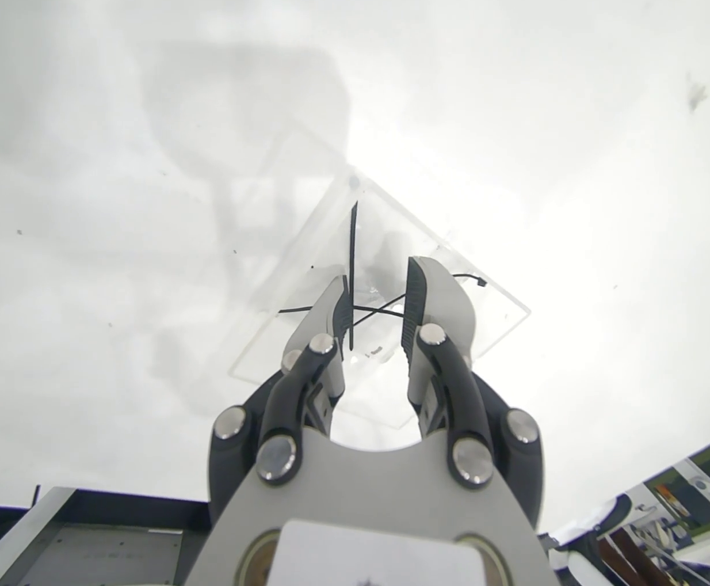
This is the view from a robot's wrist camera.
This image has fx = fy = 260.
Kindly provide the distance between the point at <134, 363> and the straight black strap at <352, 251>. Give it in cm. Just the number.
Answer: 13.0
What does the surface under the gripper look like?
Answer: It is a bright, mostly plain white surface with a few small specks.
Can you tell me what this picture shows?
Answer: A two-fingered robot gripper reaches over a clear plastic container with several thin strips in and around it.
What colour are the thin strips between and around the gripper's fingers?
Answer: They are black.
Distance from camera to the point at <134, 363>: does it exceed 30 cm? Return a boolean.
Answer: false
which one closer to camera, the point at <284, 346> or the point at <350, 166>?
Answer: point at <350, 166>
